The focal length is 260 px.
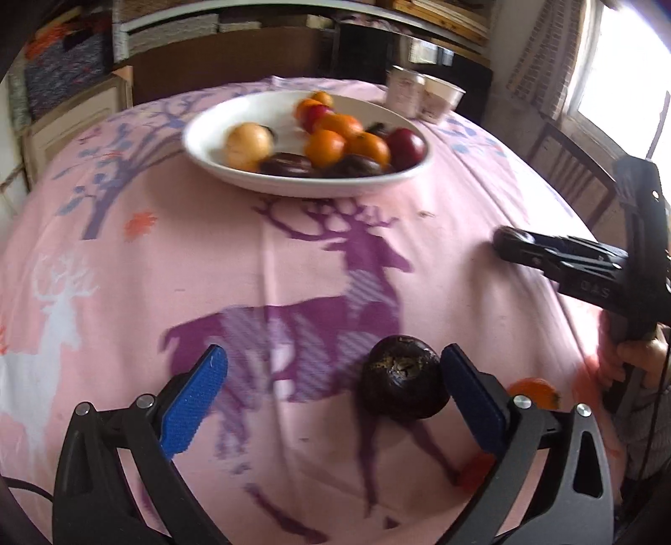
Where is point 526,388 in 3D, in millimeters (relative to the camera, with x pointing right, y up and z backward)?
(105, -61, -101)

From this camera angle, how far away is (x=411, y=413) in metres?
0.10

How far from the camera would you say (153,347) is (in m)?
0.12

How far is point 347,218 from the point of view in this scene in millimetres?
194

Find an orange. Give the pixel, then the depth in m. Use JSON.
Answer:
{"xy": [535, 390], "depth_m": 0.096}

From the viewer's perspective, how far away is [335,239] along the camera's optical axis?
17.9cm

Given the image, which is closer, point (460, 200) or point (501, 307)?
point (501, 307)

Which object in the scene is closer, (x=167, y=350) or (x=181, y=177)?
(x=167, y=350)

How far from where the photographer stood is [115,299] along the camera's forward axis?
0.13 m

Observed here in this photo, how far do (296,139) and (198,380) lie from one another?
25.7 cm

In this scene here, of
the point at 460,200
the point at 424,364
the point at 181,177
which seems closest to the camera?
the point at 424,364

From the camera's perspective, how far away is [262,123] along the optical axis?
271 millimetres

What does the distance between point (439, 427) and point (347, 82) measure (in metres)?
0.64

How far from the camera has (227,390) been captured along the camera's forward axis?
112 mm

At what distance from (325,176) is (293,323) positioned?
10.9 cm

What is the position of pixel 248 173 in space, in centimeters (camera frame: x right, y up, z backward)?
(-5.5, 6.7, -15.5)

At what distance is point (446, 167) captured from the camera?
282 mm

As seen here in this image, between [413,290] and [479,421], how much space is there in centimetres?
10.3
